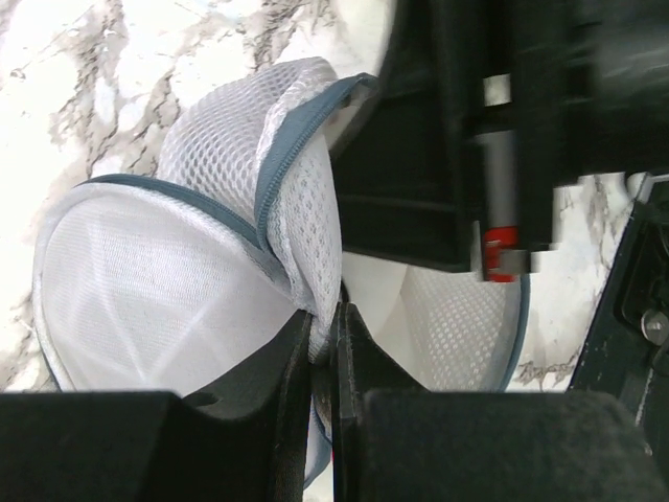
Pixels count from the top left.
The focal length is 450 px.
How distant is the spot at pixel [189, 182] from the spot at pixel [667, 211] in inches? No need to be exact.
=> 16in.
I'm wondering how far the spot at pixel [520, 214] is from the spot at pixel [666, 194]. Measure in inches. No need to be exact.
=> 14in.
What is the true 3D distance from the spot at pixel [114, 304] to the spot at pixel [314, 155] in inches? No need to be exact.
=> 4in.
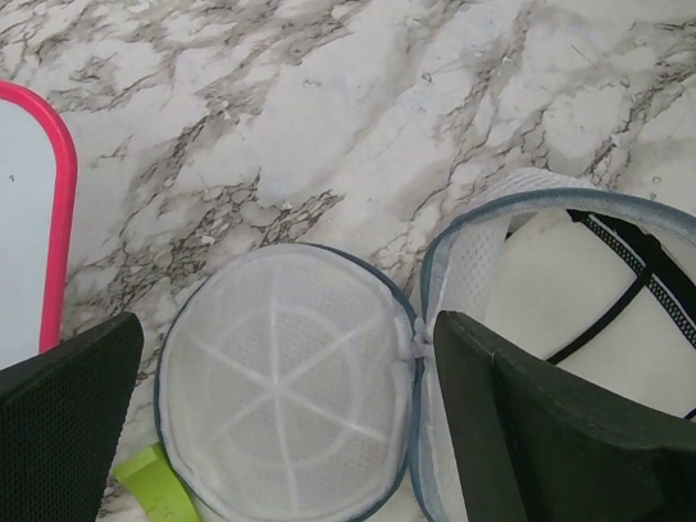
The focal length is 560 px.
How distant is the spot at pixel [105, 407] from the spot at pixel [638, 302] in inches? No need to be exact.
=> 11in.
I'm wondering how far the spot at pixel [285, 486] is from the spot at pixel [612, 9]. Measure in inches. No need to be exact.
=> 15in.
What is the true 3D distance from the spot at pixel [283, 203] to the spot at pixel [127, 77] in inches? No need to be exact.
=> 6in.
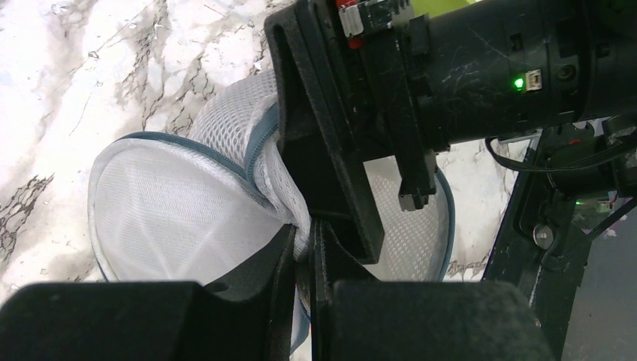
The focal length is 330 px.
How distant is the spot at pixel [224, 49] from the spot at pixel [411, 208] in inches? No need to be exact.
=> 10in.
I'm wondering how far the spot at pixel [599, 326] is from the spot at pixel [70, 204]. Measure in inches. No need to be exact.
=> 22in.
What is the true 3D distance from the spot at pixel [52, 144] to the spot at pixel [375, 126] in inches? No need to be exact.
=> 10in.
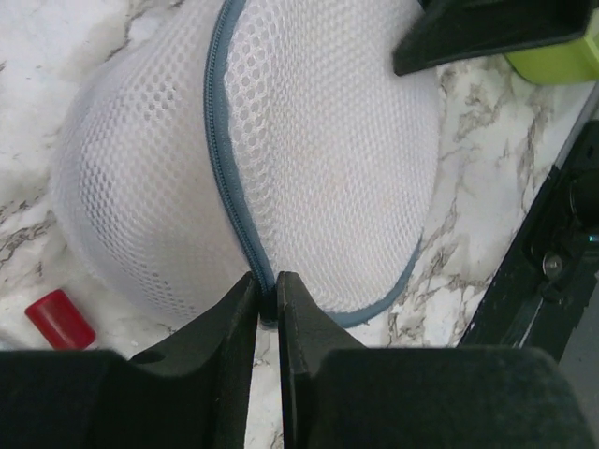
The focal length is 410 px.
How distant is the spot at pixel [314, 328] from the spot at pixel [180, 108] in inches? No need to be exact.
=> 3in.
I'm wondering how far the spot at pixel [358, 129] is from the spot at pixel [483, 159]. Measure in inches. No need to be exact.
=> 10in.
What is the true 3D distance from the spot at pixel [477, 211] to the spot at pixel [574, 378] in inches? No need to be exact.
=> 8in.
